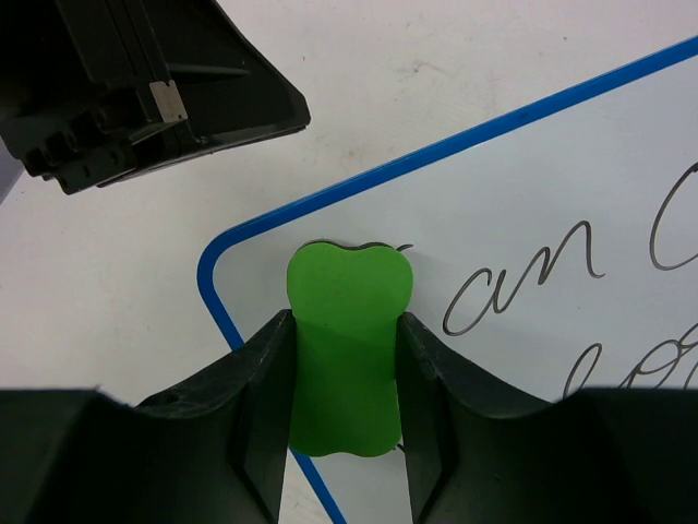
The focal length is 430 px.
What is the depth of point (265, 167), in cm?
33.8
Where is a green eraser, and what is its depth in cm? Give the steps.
Location: (350, 294)
Edge pixels: (350, 248), (350, 452)
Apparent size = 452 - 248 = 204 px
Real size ≈ 6.5 cm
Depth = focal length × real size / apparent size = 430 × 6.5 / 204 = 13.7 cm
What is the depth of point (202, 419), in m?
0.055
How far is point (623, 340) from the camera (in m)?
0.179
